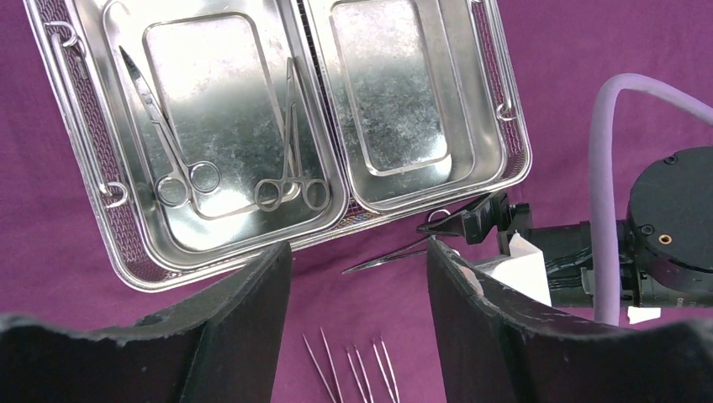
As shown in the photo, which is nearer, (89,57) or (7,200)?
(89,57)

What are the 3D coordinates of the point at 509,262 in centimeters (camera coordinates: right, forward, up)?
(7.4, 18.2, -3.0)

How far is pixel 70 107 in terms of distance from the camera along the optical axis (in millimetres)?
235

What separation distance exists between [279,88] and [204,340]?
0.297 meters

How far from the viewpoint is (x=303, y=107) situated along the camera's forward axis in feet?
1.097

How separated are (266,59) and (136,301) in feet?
0.780

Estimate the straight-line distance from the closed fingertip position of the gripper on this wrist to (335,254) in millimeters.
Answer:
203

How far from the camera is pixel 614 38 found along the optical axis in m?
0.447

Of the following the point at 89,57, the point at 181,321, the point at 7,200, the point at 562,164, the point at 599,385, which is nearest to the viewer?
the point at 599,385

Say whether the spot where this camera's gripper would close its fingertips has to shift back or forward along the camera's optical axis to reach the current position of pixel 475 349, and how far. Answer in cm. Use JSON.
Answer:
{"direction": "back", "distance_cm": 6.5}

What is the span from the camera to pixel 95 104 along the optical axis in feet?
0.822

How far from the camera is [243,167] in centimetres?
32.1

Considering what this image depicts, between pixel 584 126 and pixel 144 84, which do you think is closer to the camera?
pixel 144 84

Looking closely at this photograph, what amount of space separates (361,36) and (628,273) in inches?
11.57

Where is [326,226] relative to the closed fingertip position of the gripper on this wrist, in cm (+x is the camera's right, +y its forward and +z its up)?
(-2.6, 13.9, 0.0)

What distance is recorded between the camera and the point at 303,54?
1.017ft

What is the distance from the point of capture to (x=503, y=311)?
0.077 metres

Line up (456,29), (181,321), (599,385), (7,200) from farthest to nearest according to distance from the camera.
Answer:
(456,29)
(7,200)
(181,321)
(599,385)

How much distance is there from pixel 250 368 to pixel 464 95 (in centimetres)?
35.2

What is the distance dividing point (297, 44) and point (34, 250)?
0.884 ft

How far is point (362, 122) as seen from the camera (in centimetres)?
35.2

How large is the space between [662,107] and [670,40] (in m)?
0.091

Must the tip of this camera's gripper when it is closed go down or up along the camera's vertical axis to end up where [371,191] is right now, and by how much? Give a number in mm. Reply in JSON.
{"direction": "up", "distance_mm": 30}

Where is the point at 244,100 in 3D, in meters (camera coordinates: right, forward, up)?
(-0.105, 0.322, 0.091)

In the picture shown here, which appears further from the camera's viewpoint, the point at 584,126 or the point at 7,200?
the point at 584,126

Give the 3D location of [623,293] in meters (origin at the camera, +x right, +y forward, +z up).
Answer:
(0.164, 0.226, -0.057)

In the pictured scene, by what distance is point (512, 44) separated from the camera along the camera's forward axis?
1.332ft
